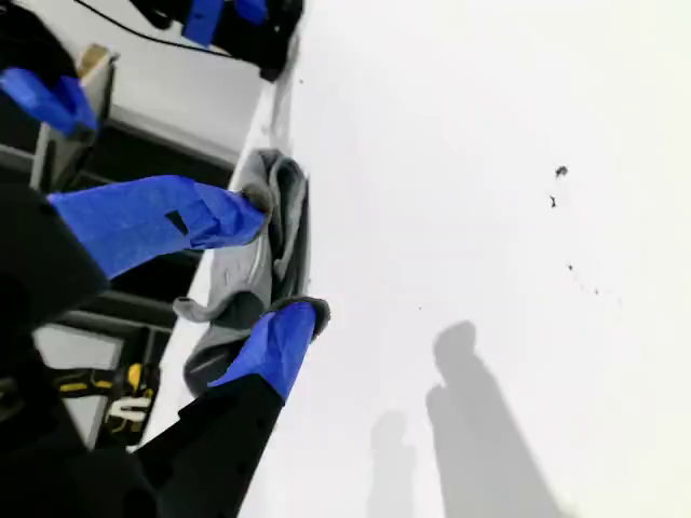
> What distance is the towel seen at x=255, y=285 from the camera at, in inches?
11.4 inches.
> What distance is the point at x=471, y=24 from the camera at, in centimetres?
19.6 centimetres.
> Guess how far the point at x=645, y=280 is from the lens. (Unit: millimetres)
106 millimetres.
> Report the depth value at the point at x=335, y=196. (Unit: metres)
0.287 metres.
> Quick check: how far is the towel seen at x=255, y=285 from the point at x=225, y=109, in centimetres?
136.0 centimetres.
